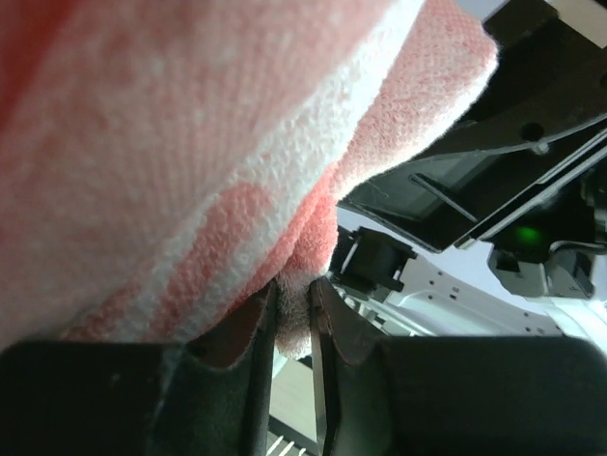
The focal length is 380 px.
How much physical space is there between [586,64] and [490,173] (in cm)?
5.1

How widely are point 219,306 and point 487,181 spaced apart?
0.127m

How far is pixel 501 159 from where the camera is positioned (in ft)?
0.528

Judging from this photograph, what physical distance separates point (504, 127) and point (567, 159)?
0.035m

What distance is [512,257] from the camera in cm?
26.7

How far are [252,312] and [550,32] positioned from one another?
0.551 feet

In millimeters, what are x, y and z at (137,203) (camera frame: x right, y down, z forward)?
(-31, -5, 70)

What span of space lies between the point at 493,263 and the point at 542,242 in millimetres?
40

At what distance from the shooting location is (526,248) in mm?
258

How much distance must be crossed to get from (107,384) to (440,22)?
4.59 inches

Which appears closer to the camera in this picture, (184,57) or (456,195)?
(184,57)

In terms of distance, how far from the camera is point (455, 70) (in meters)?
0.107

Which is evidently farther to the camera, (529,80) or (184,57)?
(529,80)

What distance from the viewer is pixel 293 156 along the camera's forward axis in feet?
0.294

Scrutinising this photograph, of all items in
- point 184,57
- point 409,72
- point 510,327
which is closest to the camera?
point 184,57

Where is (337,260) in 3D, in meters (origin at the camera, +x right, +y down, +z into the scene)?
(0.044, 0.042, 0.491)

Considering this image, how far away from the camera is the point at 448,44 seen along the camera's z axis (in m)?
0.106

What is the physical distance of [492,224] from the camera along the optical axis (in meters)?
0.179

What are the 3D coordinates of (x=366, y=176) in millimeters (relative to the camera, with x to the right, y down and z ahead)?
(20, -17, 122)

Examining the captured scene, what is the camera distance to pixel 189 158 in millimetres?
71

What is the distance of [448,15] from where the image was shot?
106 millimetres

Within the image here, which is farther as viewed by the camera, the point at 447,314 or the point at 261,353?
the point at 447,314

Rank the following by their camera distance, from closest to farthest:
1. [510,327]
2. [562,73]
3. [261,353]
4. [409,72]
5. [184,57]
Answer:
[184,57], [261,353], [409,72], [562,73], [510,327]
